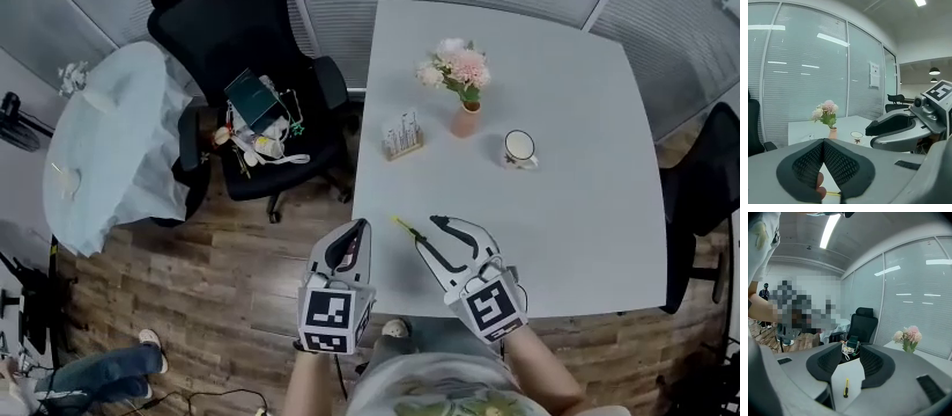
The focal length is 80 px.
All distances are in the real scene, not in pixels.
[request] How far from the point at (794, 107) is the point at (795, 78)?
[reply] Approximately 33.3 centimeters
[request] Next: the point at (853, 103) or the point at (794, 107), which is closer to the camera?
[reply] The point at (794, 107)
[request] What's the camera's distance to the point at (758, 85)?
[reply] Approximately 47.2 centimeters
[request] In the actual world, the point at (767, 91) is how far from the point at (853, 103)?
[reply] Approximately 119.1 centimeters
